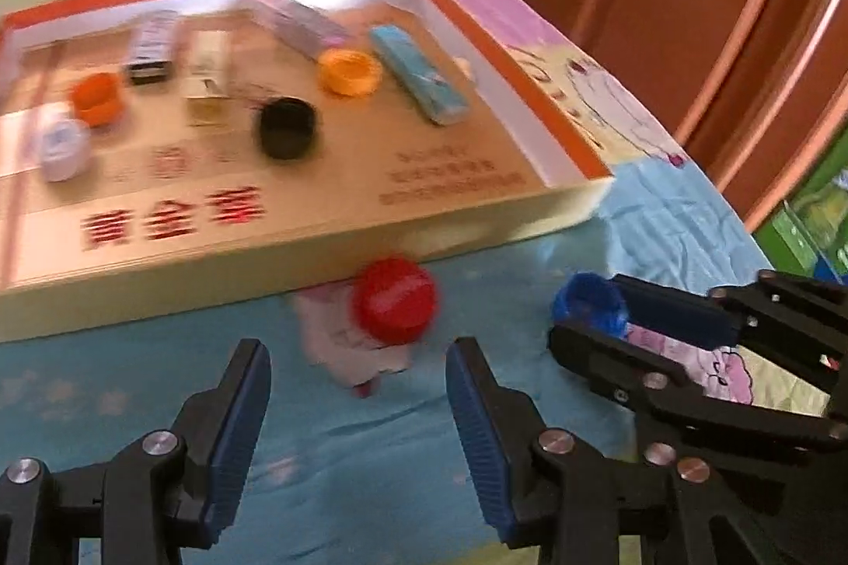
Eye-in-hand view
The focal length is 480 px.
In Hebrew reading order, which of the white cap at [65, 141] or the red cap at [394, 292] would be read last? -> the white cap
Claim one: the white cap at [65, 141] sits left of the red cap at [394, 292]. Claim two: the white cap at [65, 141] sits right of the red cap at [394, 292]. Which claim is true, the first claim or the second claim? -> the first claim
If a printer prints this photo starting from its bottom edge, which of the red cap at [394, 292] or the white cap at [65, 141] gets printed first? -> the red cap
